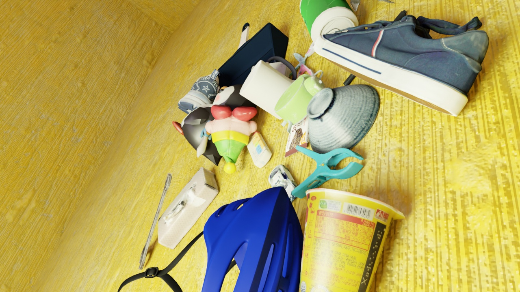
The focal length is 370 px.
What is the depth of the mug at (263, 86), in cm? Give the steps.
Edges: (239, 91), (282, 118)
Real size across the view ~ 10.1 cm
Size in pixels = sqrt((282 - 239)**2 + (118 - 91)**2) = 51 px
Distance = focal length * real size / size in pixels = 370 * 10.1 / 51 = 73.3 cm
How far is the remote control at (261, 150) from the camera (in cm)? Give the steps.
Edges: (251, 136), (267, 163)
Real size across the view ~ 6.4 cm
Size in pixels = sqrt((267 - 251)**2 + (163 - 136)**2) = 31 px
Distance = focal length * real size / size in pixels = 370 * 6.4 / 31 = 76.4 cm
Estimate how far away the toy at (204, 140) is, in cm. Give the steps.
Edges: (191, 146), (252, 103)
Real size across the view ~ 17.3 cm
Size in pixels = sqrt((252 - 191)**2 + (146 - 103)**2) = 75 px
Distance = focal length * real size / size in pixels = 370 * 17.3 / 75 = 85.3 cm
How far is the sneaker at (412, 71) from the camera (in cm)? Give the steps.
Edges: (316, 40), (467, 102)
Real size across the view ~ 22.3 cm
Size in pixels = sqrt((467 - 316)**2 + (102 - 40)**2) = 163 px
Distance = focal length * real size / size in pixels = 370 * 22.3 / 163 = 50.6 cm
